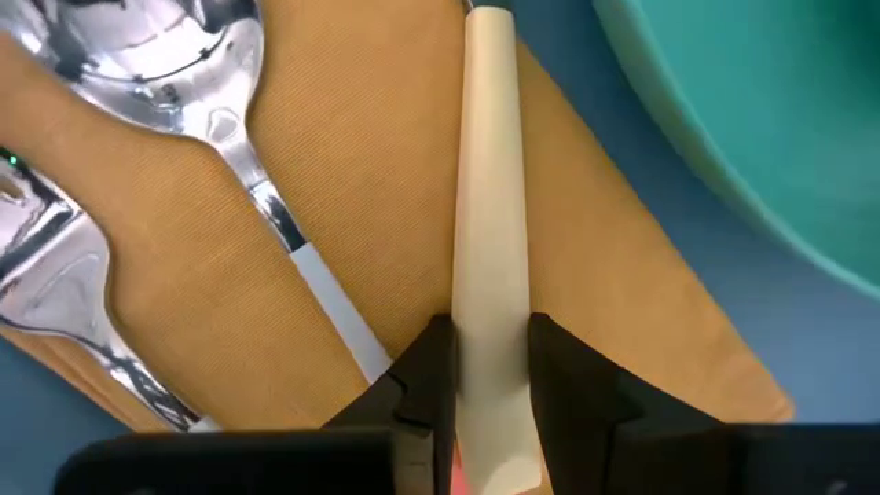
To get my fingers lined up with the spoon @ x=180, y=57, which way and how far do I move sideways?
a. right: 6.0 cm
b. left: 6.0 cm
b.
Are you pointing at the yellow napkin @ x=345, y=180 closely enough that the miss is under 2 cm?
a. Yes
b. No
b.
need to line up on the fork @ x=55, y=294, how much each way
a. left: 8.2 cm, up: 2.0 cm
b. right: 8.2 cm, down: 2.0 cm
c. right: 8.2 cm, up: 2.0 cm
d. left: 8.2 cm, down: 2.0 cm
a.
